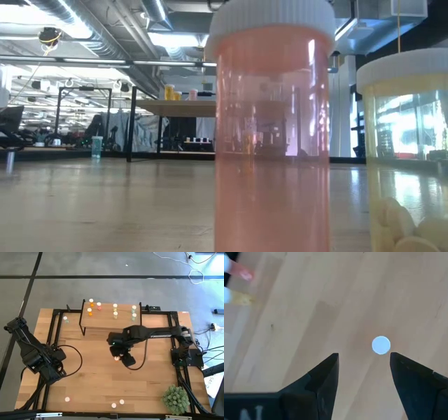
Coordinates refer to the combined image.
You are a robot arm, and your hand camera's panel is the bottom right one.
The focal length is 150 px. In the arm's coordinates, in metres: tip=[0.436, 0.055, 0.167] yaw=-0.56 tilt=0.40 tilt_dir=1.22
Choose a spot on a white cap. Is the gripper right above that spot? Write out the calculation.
White cap: pixel (381, 344)
Where the gripper would land: (362, 347)
Error right in the image ≈ 0.026 m
Error up in the image ≈ 0.007 m
Image right, in the arm's axes = (cos(yaw), sin(yaw)) = (cos(-0.56), sin(-0.56)) = (0.847, -0.531)
Image up, in the arm's axes = (-sin(yaw), cos(yaw)) = (0.531, 0.847)
Move = error right × image right + error up × image up = 0.026 × (0.847, -0.531) + 0.007 × (0.531, 0.847) = (0.026, -0.008) m
Target = tip + move = (0.436, 0.055) + (0.026, -0.008) = (0.462, 0.047) m
Distance to move = √(0.026² + (-0.008)²) = 0.027 m
Lined up (within 0.02 m)? 0.027 ≥ 0.02, so no
